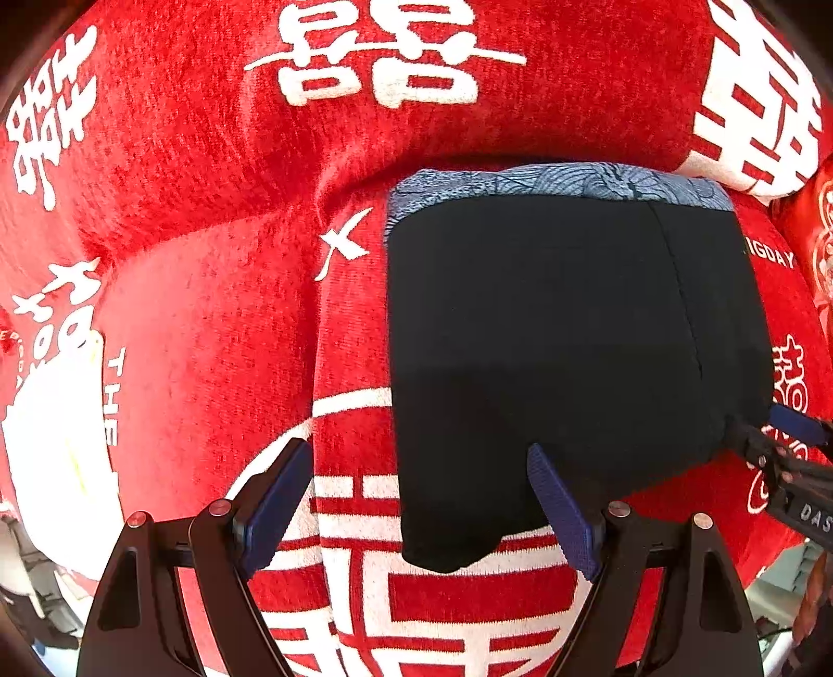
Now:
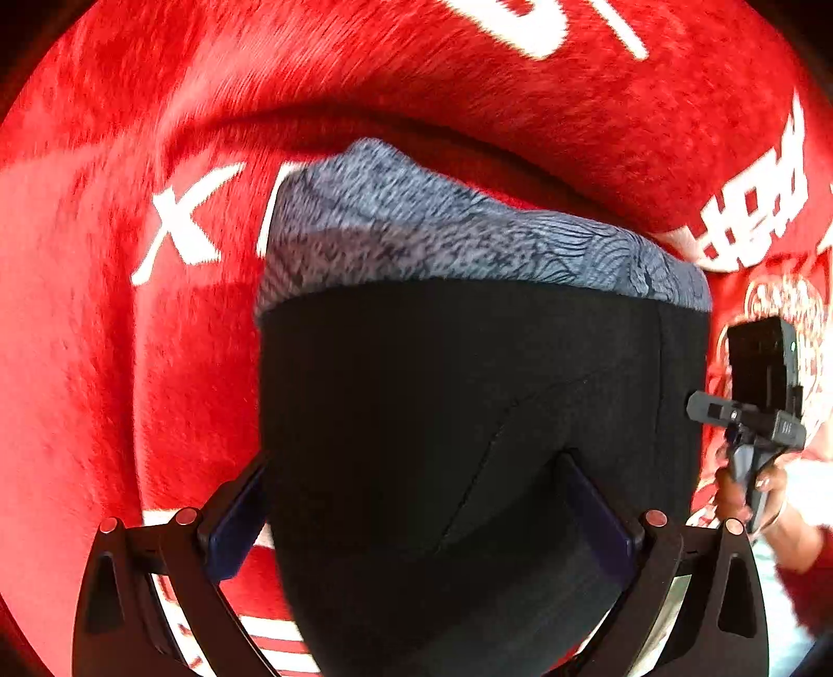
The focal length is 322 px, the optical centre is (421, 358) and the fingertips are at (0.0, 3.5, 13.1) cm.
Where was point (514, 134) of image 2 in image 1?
[500, 141]
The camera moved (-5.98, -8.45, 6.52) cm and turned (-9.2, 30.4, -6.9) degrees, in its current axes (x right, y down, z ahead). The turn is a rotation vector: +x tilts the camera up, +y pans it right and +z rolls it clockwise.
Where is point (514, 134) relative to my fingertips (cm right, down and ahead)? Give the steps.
In image 1: (500, 141)
Lens distortion: too large to triangulate
Estimated depth ≈ 11.8 cm
Right of the camera ≈ 4.3 cm
Down from the camera ≈ -10.4 cm
Offset = (right, down, depth) − fingertips = (4.3, -10.4, 11.8) − (0.0, 3.5, 13.1) = (4.3, -13.9, -1.3) cm
Is that point where the fingertips would close? no
